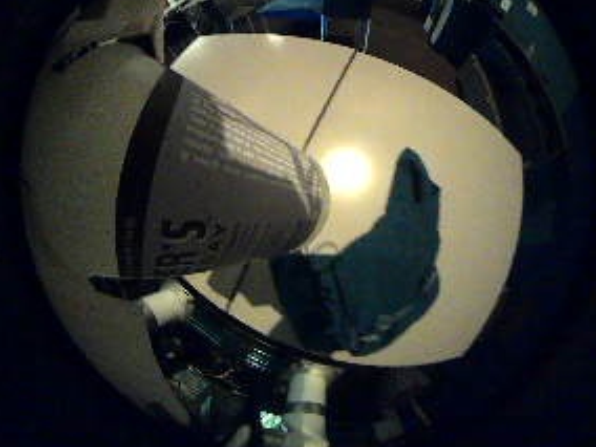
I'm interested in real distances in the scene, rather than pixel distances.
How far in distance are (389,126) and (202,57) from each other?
2.650 feet

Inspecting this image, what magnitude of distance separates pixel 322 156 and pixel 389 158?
0.155 m

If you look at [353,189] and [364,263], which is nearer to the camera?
[364,263]

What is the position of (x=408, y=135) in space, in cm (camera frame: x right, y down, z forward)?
(27.1, -19.5, 28.6)

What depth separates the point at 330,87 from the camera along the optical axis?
0.299 meters

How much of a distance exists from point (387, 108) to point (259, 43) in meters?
0.544

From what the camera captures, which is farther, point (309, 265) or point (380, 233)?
point (309, 265)

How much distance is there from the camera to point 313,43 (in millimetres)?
295

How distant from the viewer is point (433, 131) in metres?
0.274

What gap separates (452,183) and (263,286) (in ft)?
1.656

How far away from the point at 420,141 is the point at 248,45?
70.0 centimetres

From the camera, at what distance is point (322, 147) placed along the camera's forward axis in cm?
31.5

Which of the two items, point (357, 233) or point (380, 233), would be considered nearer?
point (380, 233)

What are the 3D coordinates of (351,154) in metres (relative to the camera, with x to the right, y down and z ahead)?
(0.118, -0.146, 0.307)

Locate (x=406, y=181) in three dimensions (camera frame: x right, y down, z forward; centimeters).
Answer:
(23.1, -7.5, 28.4)

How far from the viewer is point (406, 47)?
0.821m

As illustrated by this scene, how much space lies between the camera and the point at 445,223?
0.287m

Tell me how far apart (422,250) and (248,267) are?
356 mm

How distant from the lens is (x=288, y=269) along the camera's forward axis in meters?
0.322

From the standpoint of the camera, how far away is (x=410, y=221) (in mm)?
274

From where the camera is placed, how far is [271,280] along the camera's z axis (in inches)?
13.45
